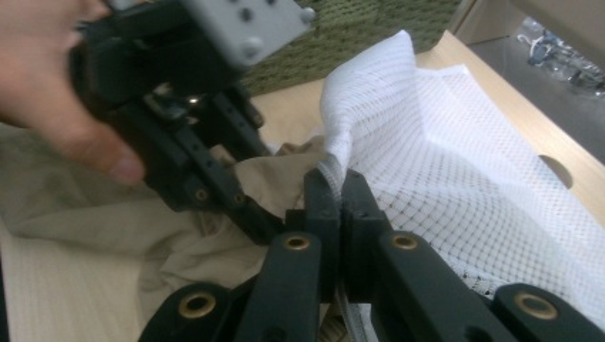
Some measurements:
Say the depth of the garment at (x=72, y=207).
~22.8 centimetres
How far into the scene is the spot at (x=540, y=90), counting from the camera?
~150.0 centimetres
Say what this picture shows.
A black gripper holds up the edge of a white mesh fabric, while a second hand-held gripper reaches in beside some crumpled tan cloth.
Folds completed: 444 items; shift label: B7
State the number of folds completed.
444 items
How far apart are the garment at (x=72, y=207) and the spot at (x=74, y=271) in real space, point to point?
~4.7 centimetres
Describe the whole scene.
On a pale wooden surface, black gripper jaws at the bottom of the view pinch a white perforated fabric, with crumpled tan cloth to the left. A person's hand is at the upper left, by another black gripper with a grey metal part. Behind them is a greenish woven item, and some shiny, clear-looking things lie at the upper right.
Ranking the spot at (x=521, y=79) and the spot at (x=465, y=101) by distance from the camera, which comes out farther?
The spot at (x=521, y=79)
